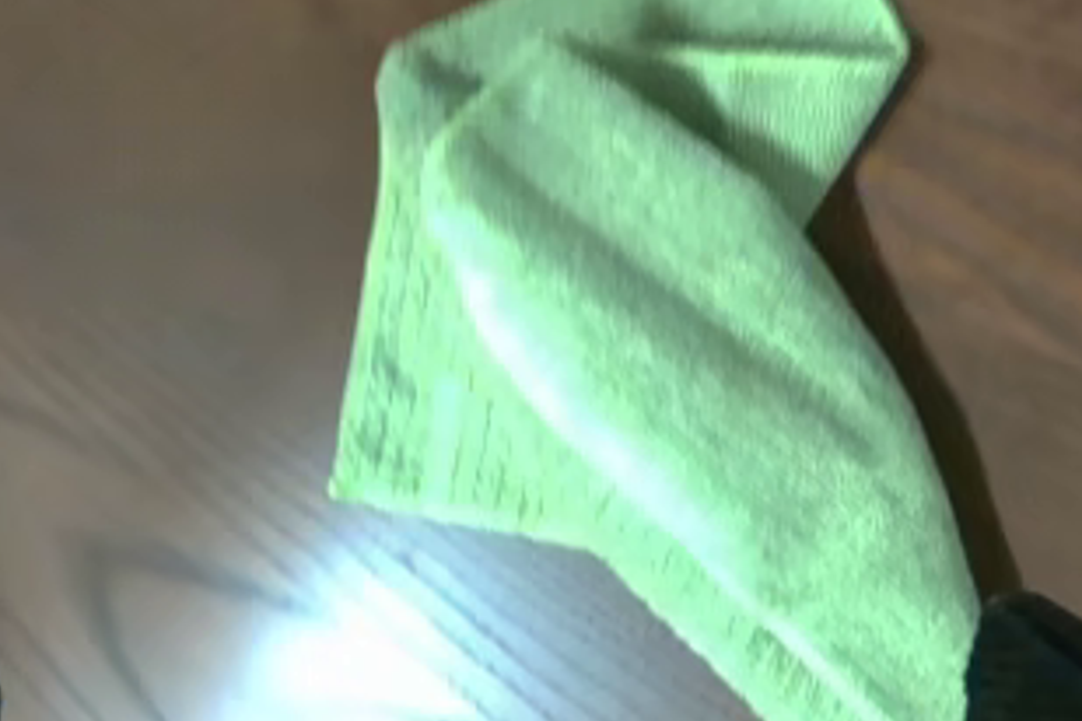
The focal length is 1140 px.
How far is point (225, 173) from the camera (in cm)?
42.3
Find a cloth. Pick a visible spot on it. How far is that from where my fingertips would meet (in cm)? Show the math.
Where the fingertips would meet: pixel (463, 677), depth ≈ 9.5 cm
Cloth: pixel (628, 400), depth ≈ 31.2 cm
Ahead = object depth − fingertip depth = 31.2 − 9.5 = 21.7 cm
Right of the fingertips ≈ 4.5 cm
Down from the fingertips ≈ 0.4 cm
Distance = √(ahead² + right² + down²) = √(21.7² + 4.5² + 0.4²) = 22.2 cm
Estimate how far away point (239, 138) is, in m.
0.424
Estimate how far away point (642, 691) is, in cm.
34.0
